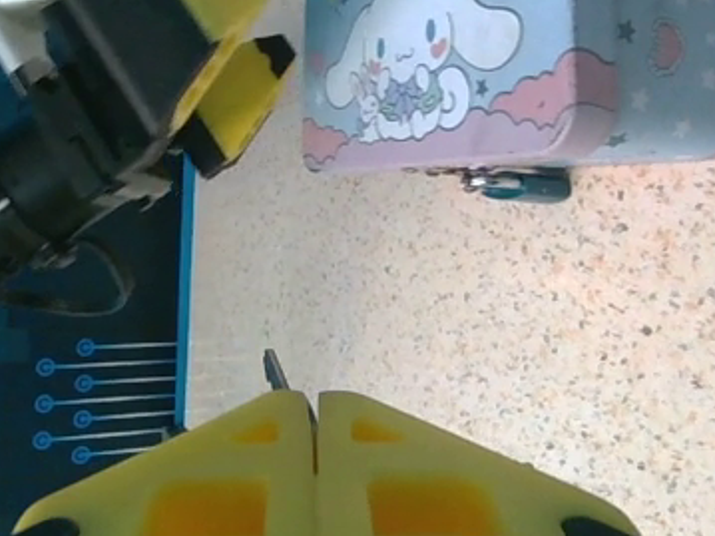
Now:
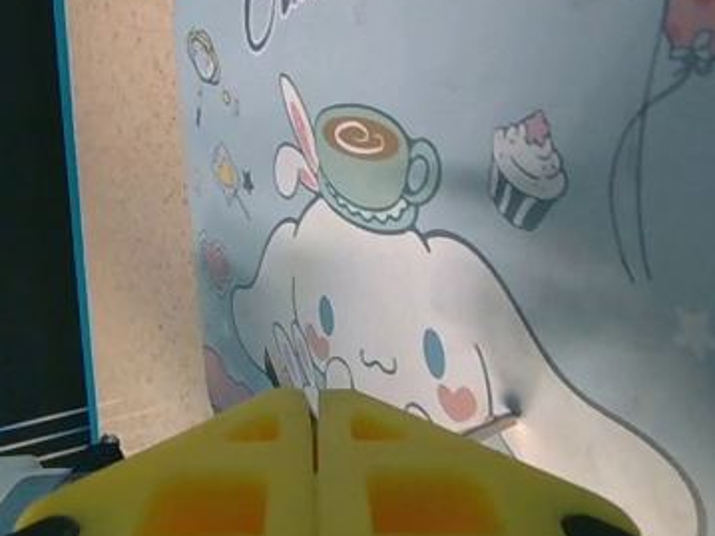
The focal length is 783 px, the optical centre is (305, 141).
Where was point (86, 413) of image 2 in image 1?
[176, 348]
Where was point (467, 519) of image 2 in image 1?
on the gripper
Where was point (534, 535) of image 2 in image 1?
on the gripper
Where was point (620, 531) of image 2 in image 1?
on the gripper
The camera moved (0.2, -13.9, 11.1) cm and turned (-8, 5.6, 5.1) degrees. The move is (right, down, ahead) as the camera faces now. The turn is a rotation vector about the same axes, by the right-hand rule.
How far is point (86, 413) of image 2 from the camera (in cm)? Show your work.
Same point in image 1: (176, 348)
Lens distortion: small
Corrected for the turn = (176, 348) rotated by (8, -5.6, -5.1) degrees = (115, 251)
Shift in y = 251 - 413 = -162 px
Pixels from centre = 251 - 141 = 110 px
Depth = (focal length * move down - pixels from centre * move ahead) / shift = (783 * (-13.9) - 110 * 11.1) / (-162) = (-10883.7 - 1221) / (-162) = -12104.7 / (-162) = 74.7 cm
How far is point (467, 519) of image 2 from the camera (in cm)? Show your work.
Same point in image 1: it moves with the camera, so can't triangulate
Depth by eye: about 7.2 cm
